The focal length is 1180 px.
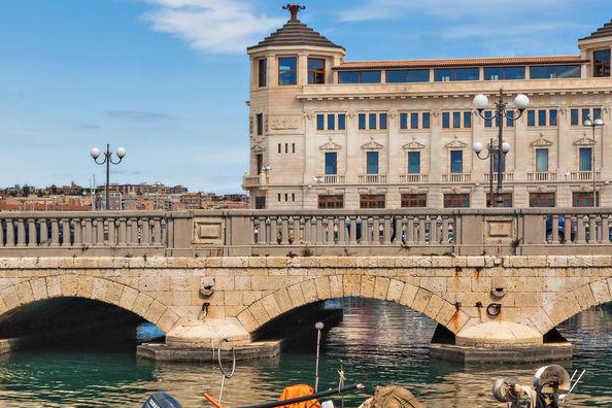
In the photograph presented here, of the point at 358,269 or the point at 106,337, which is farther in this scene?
the point at 106,337

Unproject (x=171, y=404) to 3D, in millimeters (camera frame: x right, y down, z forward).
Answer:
(-2049, 3056, 17963)

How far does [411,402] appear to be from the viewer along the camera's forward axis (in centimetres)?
1749

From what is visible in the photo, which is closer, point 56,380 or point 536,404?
point 536,404

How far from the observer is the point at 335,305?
60.1 m

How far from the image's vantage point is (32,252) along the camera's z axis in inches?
1136

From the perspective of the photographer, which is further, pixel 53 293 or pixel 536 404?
pixel 53 293

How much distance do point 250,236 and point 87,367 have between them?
5178mm

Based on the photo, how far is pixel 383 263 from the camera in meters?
27.7

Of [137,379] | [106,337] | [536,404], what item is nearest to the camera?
[536,404]

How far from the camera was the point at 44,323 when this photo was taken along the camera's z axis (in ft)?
113

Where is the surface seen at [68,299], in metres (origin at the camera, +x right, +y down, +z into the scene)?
(-6.55, 2.64, 32.34)

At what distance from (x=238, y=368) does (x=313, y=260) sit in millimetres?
3096

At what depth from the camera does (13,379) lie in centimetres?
2624

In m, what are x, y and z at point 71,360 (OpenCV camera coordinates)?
(-6.01, 4.01, 30.06)

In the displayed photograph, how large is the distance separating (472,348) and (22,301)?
425 inches

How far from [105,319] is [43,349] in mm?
6942

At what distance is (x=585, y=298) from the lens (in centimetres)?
2736

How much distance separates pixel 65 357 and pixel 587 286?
13264 millimetres

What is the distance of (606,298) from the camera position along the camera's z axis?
2731 centimetres

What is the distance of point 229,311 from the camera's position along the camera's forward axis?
92.4 ft

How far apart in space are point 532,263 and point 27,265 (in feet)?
39.3

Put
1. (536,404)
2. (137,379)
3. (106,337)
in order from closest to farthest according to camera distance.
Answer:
(536,404) < (137,379) < (106,337)
